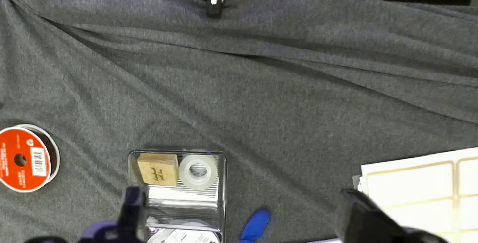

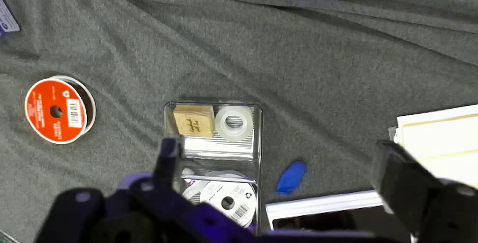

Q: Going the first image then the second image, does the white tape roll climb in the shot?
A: Yes.
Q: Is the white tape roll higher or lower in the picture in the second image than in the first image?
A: Higher.
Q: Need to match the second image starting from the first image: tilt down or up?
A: Down.
